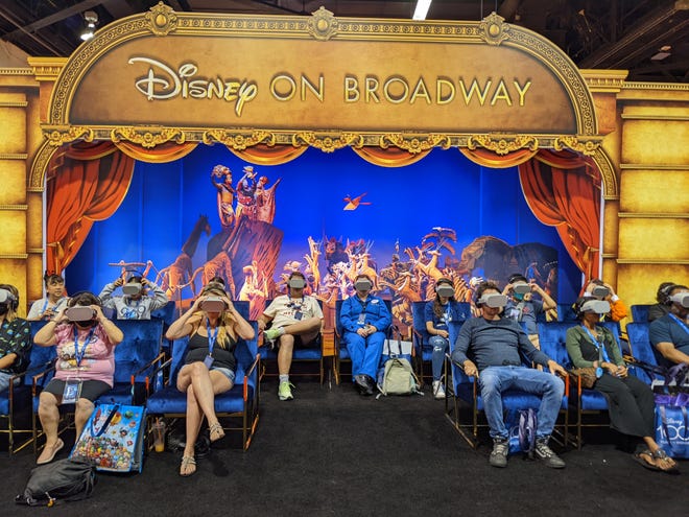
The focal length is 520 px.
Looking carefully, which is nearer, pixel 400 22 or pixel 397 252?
pixel 400 22

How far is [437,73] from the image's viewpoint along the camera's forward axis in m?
6.69

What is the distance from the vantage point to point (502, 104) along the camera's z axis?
6.75 meters

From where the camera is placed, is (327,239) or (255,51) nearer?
(255,51)

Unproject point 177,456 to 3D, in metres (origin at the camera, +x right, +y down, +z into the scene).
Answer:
(-1.30, 1.54, 4.04)

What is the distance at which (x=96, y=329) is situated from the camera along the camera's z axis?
4258mm

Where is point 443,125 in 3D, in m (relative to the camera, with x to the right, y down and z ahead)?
(1.28, -1.72, 6.73)

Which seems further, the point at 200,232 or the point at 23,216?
the point at 200,232

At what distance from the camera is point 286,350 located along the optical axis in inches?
226

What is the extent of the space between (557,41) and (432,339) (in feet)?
20.8

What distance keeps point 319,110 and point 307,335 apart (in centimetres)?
287

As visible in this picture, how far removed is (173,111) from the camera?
21.5 ft

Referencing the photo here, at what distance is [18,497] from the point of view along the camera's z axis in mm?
3326

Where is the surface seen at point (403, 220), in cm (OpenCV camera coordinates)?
(95, -60, 836)

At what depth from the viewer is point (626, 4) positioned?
25.3ft

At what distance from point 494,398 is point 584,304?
124cm

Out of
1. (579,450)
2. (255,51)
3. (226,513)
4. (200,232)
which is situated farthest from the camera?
(200,232)

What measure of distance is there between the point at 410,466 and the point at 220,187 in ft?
18.4

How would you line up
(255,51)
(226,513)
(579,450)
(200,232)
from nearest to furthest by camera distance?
(226,513)
(579,450)
(255,51)
(200,232)

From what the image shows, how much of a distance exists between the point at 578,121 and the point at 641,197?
4.87 ft

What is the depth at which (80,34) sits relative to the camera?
7363 millimetres

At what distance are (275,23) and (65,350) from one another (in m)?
4.62

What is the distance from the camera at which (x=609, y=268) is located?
7.24 metres
